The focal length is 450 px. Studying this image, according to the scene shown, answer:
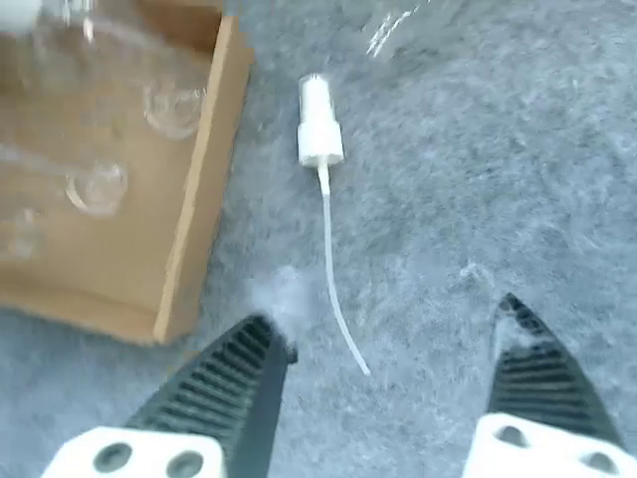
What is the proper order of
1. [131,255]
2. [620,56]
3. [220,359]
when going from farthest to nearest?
[131,255] > [620,56] > [220,359]

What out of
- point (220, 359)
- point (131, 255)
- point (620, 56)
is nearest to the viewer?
point (220, 359)

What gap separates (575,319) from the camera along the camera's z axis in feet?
0.699

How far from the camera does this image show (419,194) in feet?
0.745

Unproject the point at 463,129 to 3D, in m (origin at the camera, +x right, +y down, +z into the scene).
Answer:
(0.072, -0.054, 0.224)

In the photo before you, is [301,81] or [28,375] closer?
[301,81]

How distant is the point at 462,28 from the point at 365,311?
15.0 centimetres

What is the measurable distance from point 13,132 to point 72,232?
0.227 ft

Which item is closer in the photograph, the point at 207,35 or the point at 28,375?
the point at 207,35

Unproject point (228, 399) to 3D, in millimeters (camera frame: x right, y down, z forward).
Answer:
(-17, 32, 88)

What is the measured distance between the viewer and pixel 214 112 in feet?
0.692

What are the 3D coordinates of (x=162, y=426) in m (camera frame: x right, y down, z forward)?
(-0.027, 0.033, 0.080)

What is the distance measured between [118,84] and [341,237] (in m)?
0.155

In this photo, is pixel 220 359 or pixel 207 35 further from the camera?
pixel 207 35

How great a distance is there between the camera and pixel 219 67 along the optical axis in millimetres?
211

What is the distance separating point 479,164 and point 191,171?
0.457 feet

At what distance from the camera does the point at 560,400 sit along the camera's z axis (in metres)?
0.084

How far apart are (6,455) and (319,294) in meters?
0.217

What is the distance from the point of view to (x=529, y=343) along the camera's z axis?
103 mm

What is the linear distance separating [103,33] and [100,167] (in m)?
0.076

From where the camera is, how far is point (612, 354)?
0.689ft

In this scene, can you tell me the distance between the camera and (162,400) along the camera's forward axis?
0.086 m

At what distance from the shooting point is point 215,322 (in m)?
0.246
